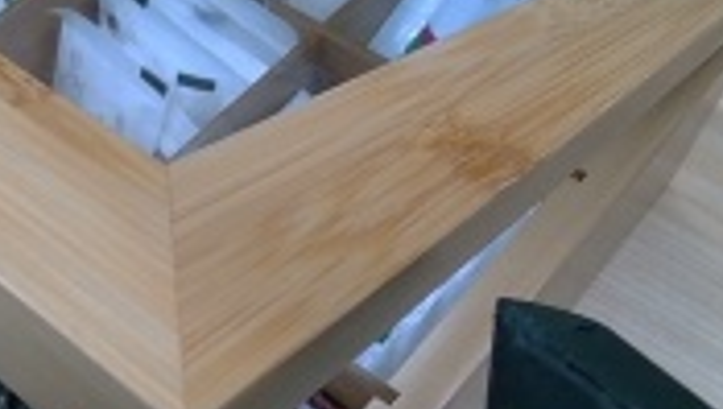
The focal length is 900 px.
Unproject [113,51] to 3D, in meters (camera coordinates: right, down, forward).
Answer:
(-0.063, -0.039, 0.225)

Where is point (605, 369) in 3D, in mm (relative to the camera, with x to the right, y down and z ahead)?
(22, 15, 85)

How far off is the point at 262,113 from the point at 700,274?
0.146 metres

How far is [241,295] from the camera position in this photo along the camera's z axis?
8.0 centimetres

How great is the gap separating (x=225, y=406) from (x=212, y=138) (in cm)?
14.5

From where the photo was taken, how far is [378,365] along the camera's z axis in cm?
18.7

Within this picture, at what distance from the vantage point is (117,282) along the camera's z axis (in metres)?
0.076

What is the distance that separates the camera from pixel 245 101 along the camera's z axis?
0.710 ft

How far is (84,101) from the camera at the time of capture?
22.9 cm

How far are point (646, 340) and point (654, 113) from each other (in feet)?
0.247

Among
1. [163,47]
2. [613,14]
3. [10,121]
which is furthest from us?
[163,47]

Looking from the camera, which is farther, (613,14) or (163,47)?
(163,47)

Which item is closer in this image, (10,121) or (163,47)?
(10,121)

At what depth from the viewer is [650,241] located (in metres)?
0.291

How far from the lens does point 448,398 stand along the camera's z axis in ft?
0.568

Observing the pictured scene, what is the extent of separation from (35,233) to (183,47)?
15.1cm

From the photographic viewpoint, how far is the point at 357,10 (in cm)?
23.9

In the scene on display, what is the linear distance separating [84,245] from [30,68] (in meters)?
0.171

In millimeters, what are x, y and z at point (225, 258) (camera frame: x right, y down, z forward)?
(-13, 5, 83)

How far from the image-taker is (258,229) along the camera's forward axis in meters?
0.087

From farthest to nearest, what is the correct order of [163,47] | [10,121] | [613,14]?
[163,47]
[613,14]
[10,121]
